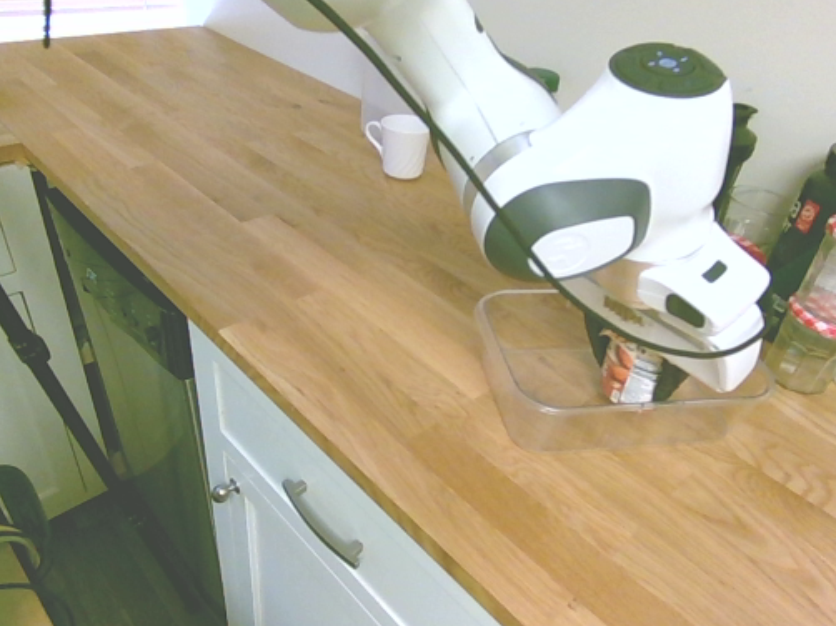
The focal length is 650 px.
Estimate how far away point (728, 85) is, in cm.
38.4
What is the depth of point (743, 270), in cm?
46.7
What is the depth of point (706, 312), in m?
0.456
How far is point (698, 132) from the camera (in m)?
0.385
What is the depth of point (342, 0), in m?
0.278
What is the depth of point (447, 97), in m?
0.459
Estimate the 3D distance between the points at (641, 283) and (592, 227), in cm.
10.2
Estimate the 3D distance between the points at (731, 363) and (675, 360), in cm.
6.4
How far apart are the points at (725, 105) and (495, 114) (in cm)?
14.1
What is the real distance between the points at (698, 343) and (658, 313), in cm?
3.9
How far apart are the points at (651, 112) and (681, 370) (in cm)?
25.8
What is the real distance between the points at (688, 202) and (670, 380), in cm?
20.9
